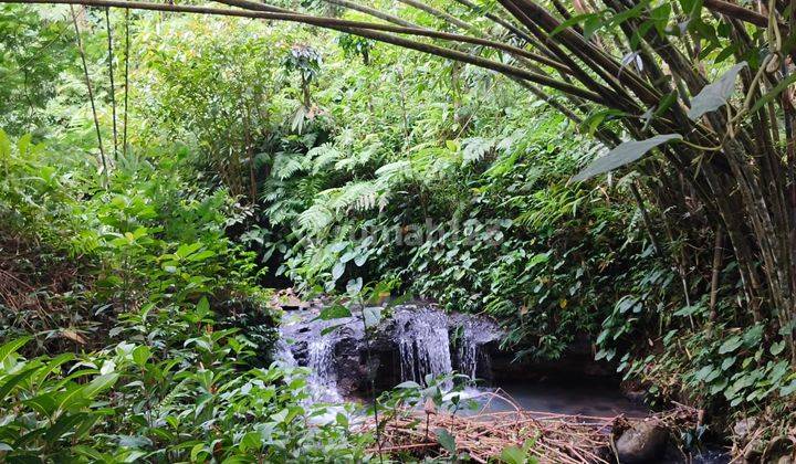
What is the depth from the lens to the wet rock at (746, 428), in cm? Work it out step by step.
Edge pixels: (734, 434), (756, 418)
True span across the view ≈ 12.2 cm
Apparent span = √((756 − 734)² + (434 − 418)²) = 27 px
Focal length ≈ 640 px
Distance = focal length × true span / apparent span = 640 × 12.2 / 27 = 289.2 cm
